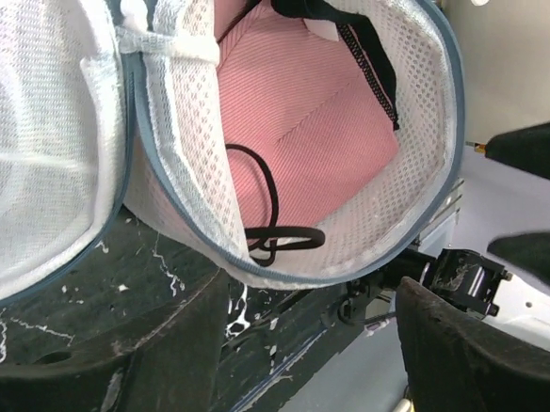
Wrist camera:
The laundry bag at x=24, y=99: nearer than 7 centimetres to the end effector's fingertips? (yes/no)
no

